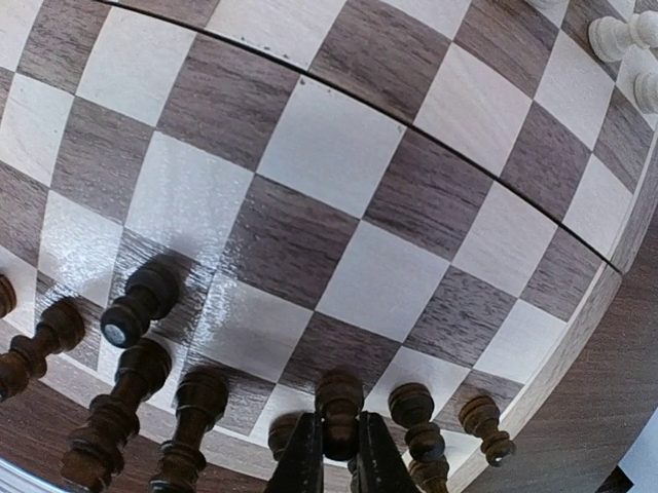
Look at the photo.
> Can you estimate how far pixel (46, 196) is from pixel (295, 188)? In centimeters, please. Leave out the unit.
8.0
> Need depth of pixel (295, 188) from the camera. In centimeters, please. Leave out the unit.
9.0
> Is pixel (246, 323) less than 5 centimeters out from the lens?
nope
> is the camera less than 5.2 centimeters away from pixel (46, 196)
nope
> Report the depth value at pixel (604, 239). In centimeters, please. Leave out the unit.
10.3
